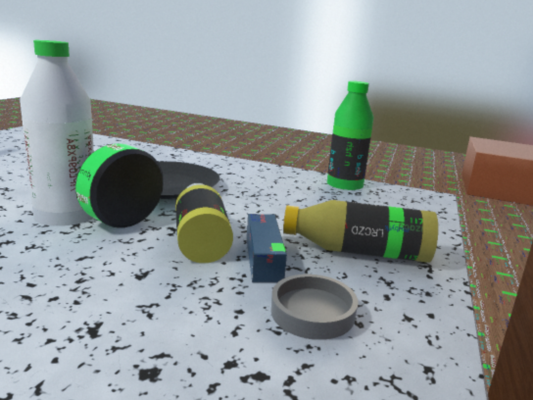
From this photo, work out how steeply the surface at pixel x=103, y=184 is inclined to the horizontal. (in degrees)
89 degrees
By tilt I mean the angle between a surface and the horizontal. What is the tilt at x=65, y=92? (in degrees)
63 degrees
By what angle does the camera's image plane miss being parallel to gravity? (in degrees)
21 degrees
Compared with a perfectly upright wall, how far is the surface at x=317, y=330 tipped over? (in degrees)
2 degrees
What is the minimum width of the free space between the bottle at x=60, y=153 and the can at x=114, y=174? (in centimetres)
0.9 cm
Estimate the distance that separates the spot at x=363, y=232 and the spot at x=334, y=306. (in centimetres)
9.7 cm
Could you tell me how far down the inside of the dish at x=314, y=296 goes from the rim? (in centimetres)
1.2 cm
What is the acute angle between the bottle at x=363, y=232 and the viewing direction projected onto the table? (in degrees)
82 degrees
